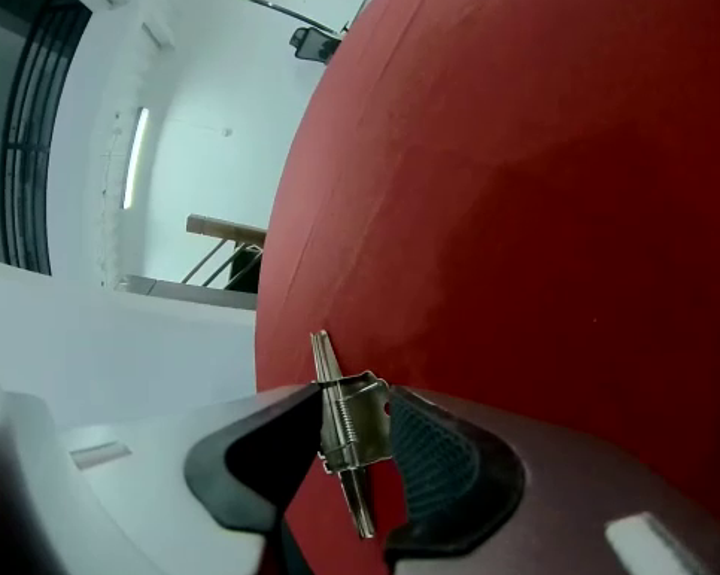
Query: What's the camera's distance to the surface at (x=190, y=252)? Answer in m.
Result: 2.72 m.
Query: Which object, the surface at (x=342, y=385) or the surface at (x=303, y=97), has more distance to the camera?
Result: The surface at (x=303, y=97) is deeper.
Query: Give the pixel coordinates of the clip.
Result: (x=346, y=429)
